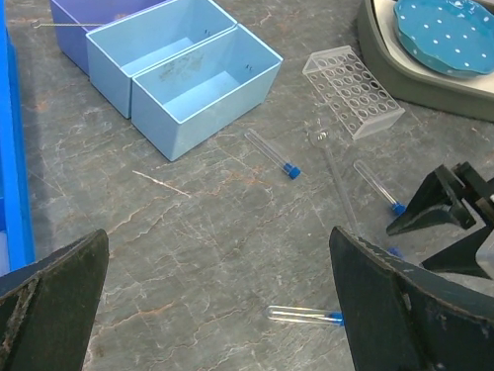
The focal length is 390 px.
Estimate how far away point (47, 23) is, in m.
0.508
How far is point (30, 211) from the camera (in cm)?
37.6
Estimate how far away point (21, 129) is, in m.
0.412
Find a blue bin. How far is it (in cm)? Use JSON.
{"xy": [188, 97], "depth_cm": 48.9}
